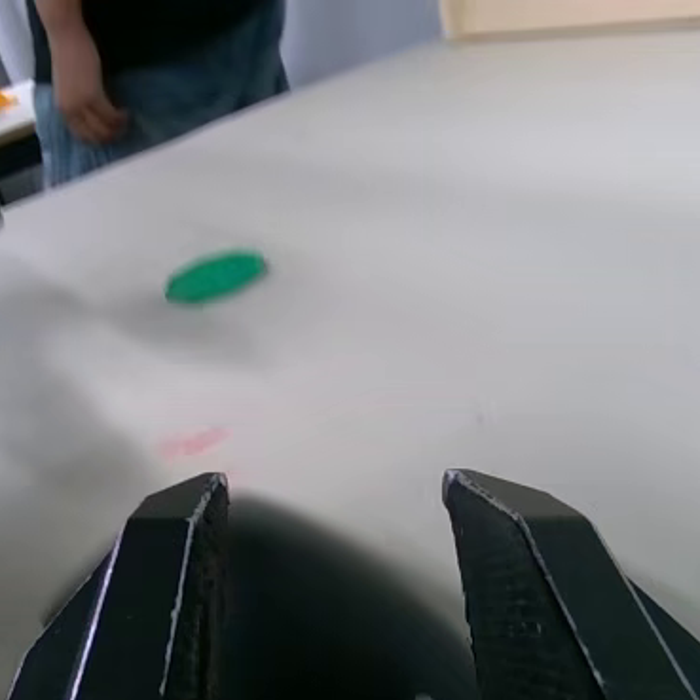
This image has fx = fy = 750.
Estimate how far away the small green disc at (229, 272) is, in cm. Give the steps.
Actual size ≈ 5.1 cm
Opposite edges: (165, 292), (265, 262)
Size in pixels = √((265 - 165)² + (292 - 262)²) = 104 px
Depth = focal length × actual size / size in pixels = 750 × 5.1 / 104 = 36.8 cm
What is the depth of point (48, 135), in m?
0.944
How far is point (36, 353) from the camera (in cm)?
34.8
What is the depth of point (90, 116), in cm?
89.6
